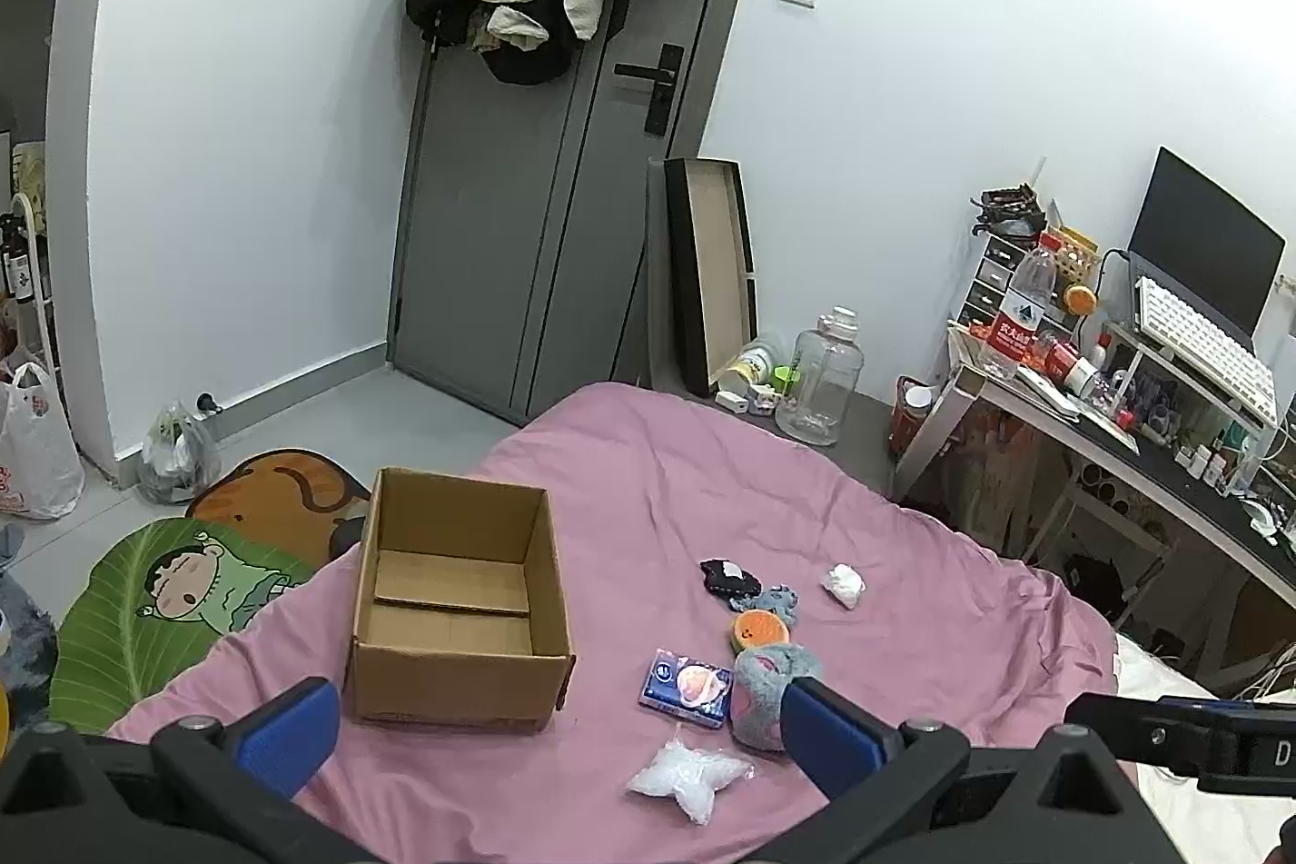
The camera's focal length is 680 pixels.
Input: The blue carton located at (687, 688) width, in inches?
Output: Approx. 2.8 inches.
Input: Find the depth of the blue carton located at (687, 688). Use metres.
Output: Approx. 0.542 metres.
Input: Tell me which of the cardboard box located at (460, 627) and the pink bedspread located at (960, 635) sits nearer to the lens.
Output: The cardboard box.
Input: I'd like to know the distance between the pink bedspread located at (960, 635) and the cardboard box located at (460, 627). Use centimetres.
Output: Approx. 55.4 centimetres.
